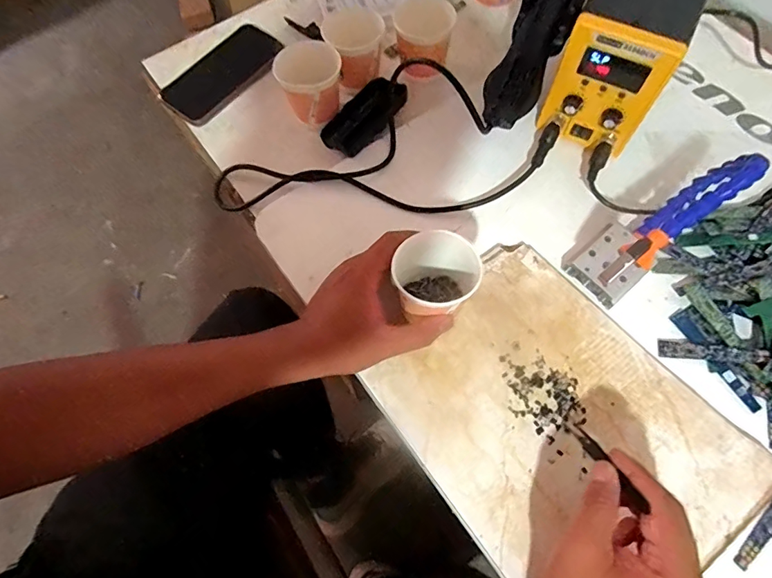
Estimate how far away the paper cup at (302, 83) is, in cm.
51.5
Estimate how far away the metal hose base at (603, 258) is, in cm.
44.6
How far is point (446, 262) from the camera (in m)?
0.371
